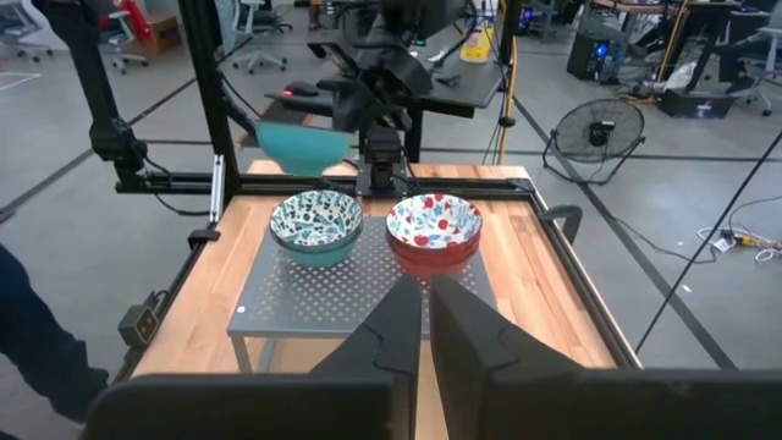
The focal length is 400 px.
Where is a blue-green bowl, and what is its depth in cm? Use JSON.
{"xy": [308, 148], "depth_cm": 43.5}
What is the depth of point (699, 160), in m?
3.126
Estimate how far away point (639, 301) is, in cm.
189.2
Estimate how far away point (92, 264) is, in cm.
192.8
